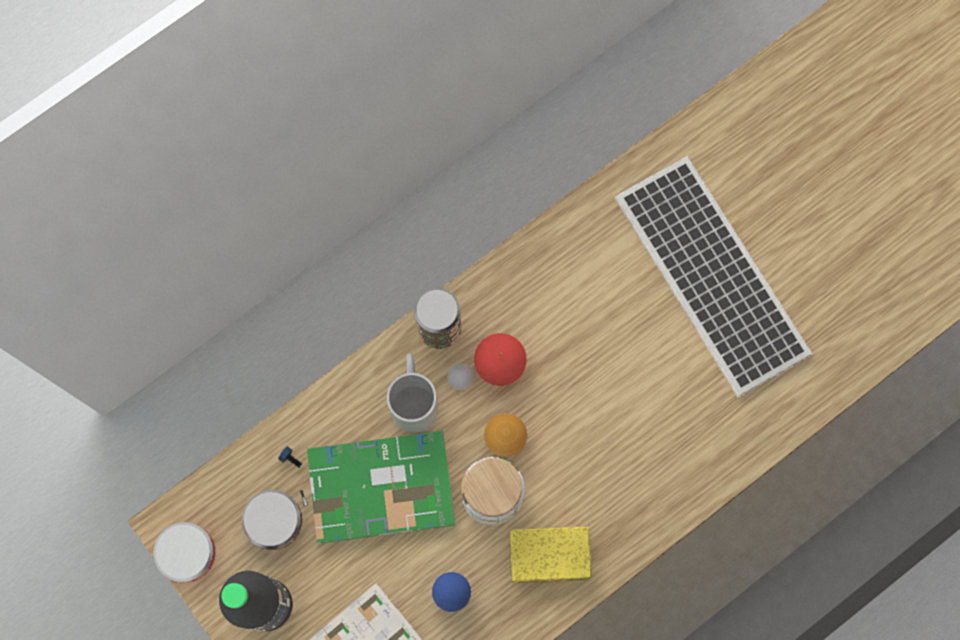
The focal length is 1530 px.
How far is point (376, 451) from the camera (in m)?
2.245
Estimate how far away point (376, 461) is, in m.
2.241
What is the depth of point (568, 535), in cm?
220.7
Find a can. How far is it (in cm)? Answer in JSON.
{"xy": [184, 552], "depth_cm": 220.0}
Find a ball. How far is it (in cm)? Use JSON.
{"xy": [460, 376], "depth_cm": 225.1}
